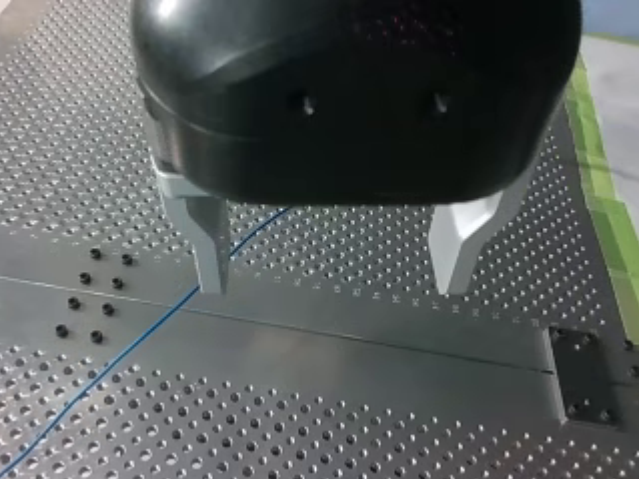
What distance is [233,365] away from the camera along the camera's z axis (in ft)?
1.718

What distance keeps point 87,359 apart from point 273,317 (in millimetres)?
168

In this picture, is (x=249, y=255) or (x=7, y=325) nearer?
(x=7, y=325)

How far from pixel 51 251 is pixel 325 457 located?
32.1 cm

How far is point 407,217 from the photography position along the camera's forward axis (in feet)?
2.258

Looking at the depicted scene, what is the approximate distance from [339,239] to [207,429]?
0.829ft

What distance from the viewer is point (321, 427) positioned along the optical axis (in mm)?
500

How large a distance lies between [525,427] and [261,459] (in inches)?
9.15

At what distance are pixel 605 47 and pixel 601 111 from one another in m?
0.200

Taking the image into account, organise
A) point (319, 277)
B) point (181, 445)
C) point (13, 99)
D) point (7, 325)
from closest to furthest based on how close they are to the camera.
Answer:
point (181, 445)
point (7, 325)
point (319, 277)
point (13, 99)

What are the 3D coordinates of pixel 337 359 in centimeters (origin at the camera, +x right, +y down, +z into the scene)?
(1.6, 10.8, 54.7)

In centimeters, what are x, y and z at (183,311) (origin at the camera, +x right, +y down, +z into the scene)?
(-12.5, 6.6, 55.2)

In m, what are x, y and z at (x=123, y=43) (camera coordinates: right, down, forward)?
(-0.267, -0.267, 0.826)

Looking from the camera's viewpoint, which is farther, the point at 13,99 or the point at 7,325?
the point at 13,99

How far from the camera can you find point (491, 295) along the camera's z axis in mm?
632

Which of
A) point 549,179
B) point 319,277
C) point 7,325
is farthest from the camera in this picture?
point 549,179

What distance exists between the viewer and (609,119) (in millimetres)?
897

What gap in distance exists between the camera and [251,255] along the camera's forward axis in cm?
61.1

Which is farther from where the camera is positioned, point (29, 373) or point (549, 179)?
point (549, 179)

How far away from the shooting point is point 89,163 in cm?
66.0

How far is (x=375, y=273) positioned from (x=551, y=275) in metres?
0.194

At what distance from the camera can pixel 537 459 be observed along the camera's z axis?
20.36 inches

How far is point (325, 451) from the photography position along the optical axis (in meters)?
0.487
